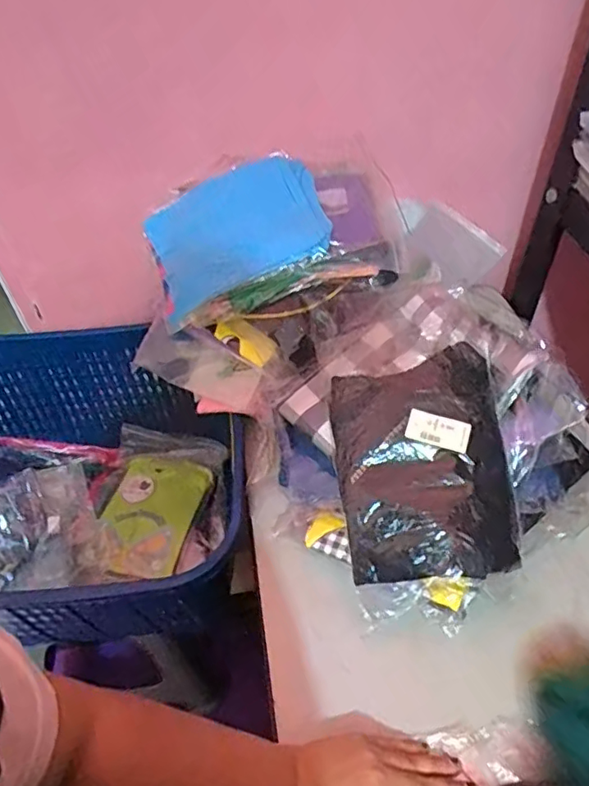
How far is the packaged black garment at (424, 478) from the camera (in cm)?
56.8
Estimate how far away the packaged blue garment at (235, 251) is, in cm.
69.6
